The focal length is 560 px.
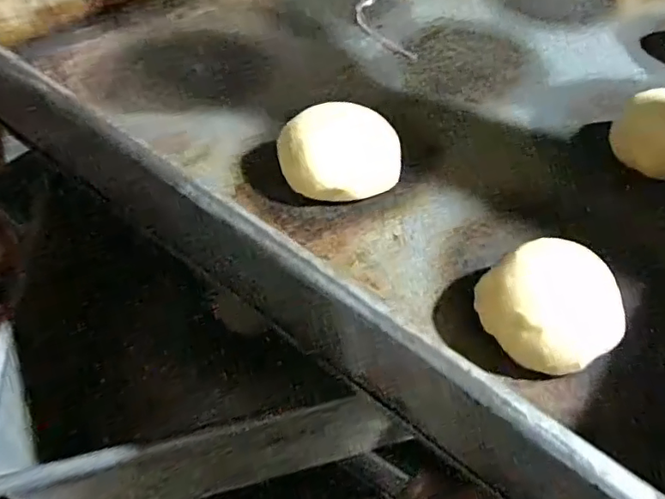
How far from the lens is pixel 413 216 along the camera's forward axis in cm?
24.3

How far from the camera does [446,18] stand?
0.35 metres

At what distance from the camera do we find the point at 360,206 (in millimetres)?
251

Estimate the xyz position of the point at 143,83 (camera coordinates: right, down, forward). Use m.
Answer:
(-0.098, -0.090, 0.315)

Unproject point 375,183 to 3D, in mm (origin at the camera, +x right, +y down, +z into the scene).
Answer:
(21, -30, 251)

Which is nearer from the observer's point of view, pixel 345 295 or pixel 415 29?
pixel 345 295

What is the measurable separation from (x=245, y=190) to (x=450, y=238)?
0.10m

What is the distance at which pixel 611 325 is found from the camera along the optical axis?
0.597 ft

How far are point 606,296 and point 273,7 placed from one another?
0.958ft

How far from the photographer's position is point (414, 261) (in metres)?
0.23

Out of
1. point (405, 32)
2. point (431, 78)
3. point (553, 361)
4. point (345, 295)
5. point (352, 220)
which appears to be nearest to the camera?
point (345, 295)

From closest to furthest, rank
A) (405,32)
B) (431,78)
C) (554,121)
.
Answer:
1. (554,121)
2. (431,78)
3. (405,32)

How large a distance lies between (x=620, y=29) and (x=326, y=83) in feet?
0.66

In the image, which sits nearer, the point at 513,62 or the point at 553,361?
the point at 553,361

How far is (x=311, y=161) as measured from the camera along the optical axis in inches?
9.45

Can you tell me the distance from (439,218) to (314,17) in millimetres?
196

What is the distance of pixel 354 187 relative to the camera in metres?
0.25

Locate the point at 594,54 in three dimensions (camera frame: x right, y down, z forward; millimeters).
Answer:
(163, -121, 314)

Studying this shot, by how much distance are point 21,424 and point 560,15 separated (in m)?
0.36

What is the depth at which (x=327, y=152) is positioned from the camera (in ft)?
0.80

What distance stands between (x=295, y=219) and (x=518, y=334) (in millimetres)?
110

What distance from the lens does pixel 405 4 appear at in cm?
36.6
